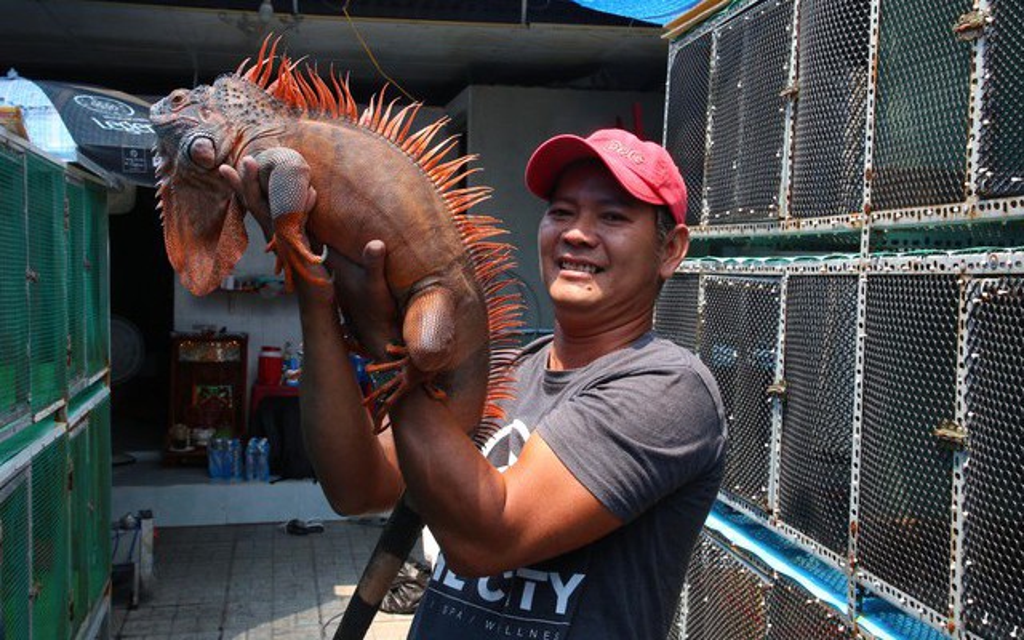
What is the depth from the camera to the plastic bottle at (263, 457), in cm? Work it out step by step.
Edges: (262, 438), (263, 482)
True span parallel to the image plane ≈ 39.7 cm
Span in pixels = √((263 − 262)² + (482 − 438)²) = 44 px
Focal length ≈ 960 px
Distance = focal length × true span / span in pixels = 960 × 39.7 / 44 = 866.2 cm
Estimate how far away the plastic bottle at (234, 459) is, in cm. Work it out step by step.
Edges: (235, 438), (234, 480)
True span parallel to the image plane ≈ 38.2 cm
Span in pixels = √((235 − 234)² + (480 − 438)²) = 42 px
Distance = focal length × true span / span in pixels = 960 × 38.2 / 42 = 873.1 cm
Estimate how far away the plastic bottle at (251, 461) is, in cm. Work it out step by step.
Edges: (252, 437), (251, 480)
True span parallel to the image plane ≈ 38.9 cm
Span in pixels = √((252 − 251)² + (480 − 437)²) = 43 px
Distance = focal length × true span / span in pixels = 960 × 38.9 / 43 = 868.5 cm
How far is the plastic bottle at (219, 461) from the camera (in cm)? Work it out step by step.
Edges: (218, 438), (217, 480)
True span parallel to the image plane ≈ 38.1 cm
Span in pixels = √((218 − 217)² + (480 − 438)²) = 42 px
Distance = focal length × true span / span in pixels = 960 × 38.1 / 42 = 870.9 cm
